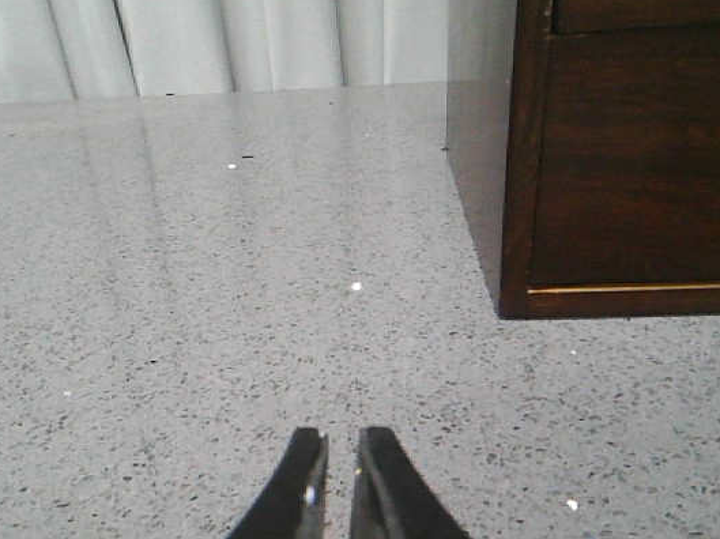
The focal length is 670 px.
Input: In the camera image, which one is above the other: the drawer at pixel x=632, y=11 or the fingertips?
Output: the drawer at pixel x=632, y=11
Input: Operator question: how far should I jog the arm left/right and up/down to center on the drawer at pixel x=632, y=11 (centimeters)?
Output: 10.0 centimeters to the right, 7.8 centimeters up
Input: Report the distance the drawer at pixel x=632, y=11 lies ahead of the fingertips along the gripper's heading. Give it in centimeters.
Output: approx. 14.7 centimeters
